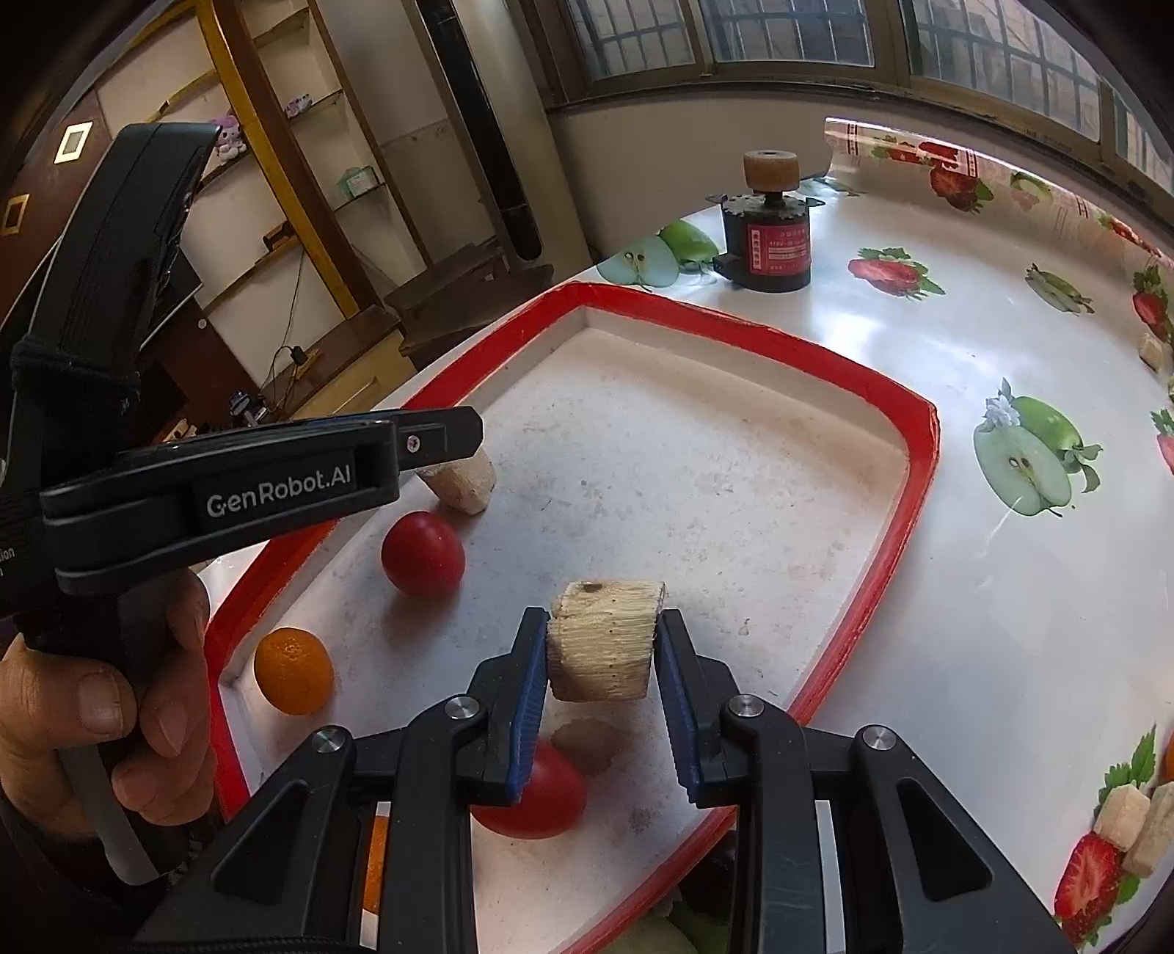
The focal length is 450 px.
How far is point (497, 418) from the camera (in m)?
0.222
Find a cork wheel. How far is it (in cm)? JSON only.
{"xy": [772, 172], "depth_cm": 19.2}
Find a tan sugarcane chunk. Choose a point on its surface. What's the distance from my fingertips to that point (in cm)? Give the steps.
Where the fingertips would meet: pixel (602, 629), depth ≈ 12.9 cm
Tan sugarcane chunk: pixel (463, 481), depth ≈ 17.6 cm
Forward = object depth - fingertip depth = 17.6 - 12.9 = 4.7 cm
Right of the fingertips ≈ -5.5 cm
Down from the fingertips ≈ -4.6 cm
Total distance = √(forward² + right² + down²) = √(4.7² + (-5.5)² + (-4.6)²) = 8.6 cm
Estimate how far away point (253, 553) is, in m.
0.201
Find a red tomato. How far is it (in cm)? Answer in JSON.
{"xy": [424, 552], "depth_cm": 15.6}
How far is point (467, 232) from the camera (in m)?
1.710
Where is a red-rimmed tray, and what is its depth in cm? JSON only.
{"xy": [907, 507], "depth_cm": 12.4}
